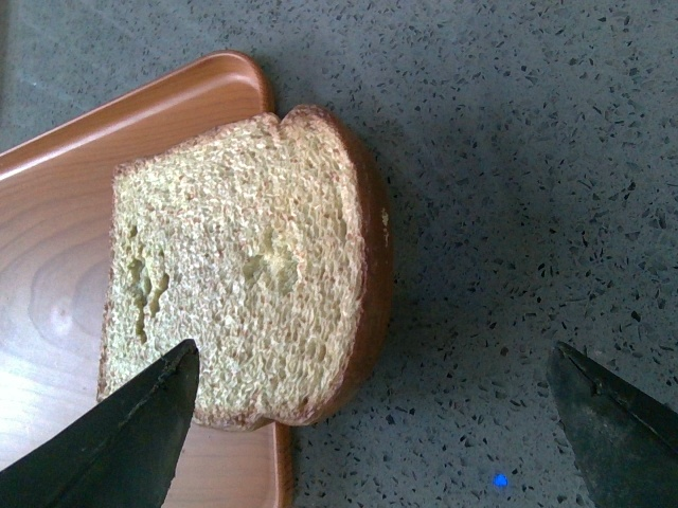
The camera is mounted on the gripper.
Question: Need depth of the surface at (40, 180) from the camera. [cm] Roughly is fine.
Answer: 27 centimetres

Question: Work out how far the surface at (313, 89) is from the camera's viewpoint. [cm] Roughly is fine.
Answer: 19 centimetres

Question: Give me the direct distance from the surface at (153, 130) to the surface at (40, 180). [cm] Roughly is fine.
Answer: 10 centimetres

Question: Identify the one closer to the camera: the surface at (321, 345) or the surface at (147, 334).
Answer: The surface at (321, 345)

